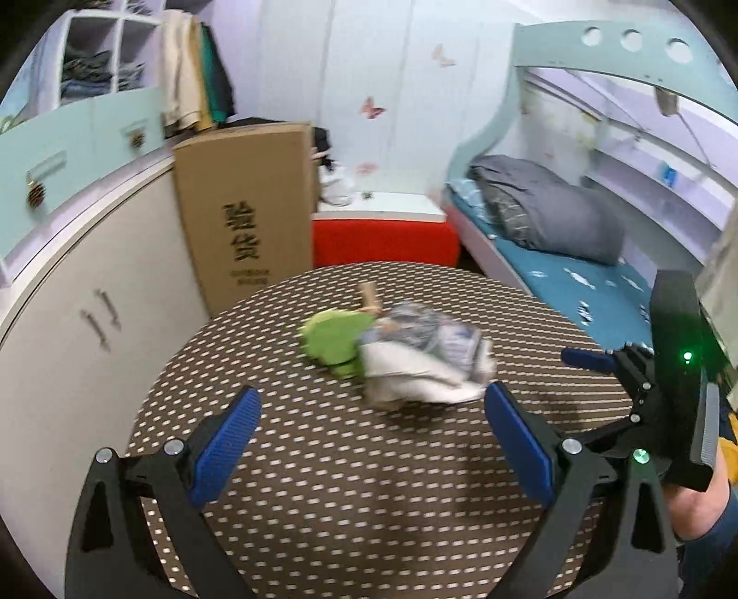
The distance from the camera to the point at x=364, y=389 comes out to 0.238m.
The camera is separated from the green scrap near x=332, y=341 by 0.242m.
From the viewpoint of this photo, the point at x=511, y=387 is 0.250m away.
The estimated depth of the point at x=158, y=446 from the camera is 0.163m.
Between the point at x=466, y=108 and the point at x=298, y=530, the one closer to the camera is the point at x=298, y=530.
Measured in 3D, the distance from the point at x=364, y=389 to the green scrap near x=332, y=341 is 0.050m.
